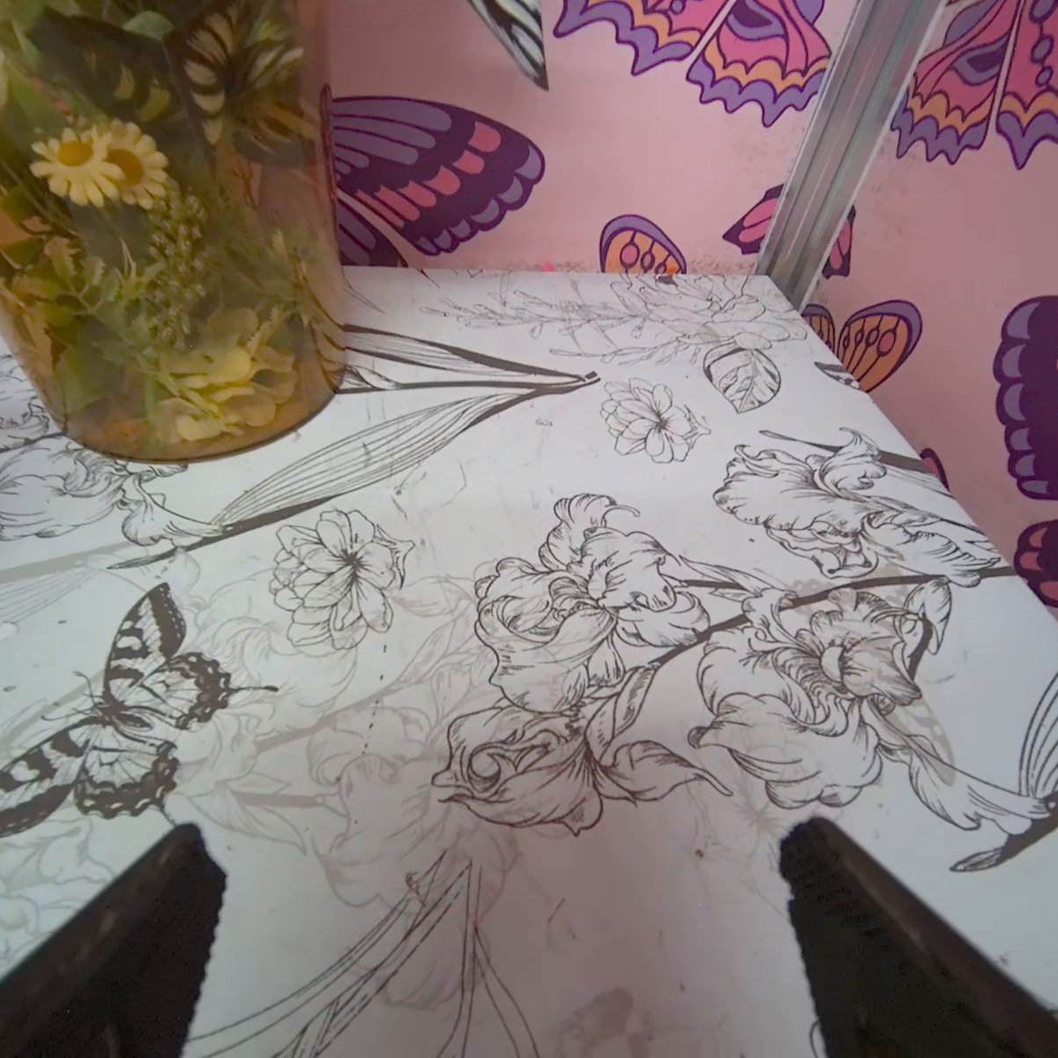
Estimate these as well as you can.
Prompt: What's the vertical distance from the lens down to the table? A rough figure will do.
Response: 19 centimeters

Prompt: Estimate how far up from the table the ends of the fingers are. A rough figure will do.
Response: 9 centimeters

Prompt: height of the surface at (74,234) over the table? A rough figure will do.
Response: 10 centimeters

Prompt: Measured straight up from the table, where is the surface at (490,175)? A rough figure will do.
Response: 5 centimeters

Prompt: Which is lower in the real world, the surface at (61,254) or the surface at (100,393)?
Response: The surface at (100,393)

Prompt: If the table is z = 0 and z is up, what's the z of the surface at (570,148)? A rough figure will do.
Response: 6 centimeters

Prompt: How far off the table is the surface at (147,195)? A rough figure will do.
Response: 11 centimeters

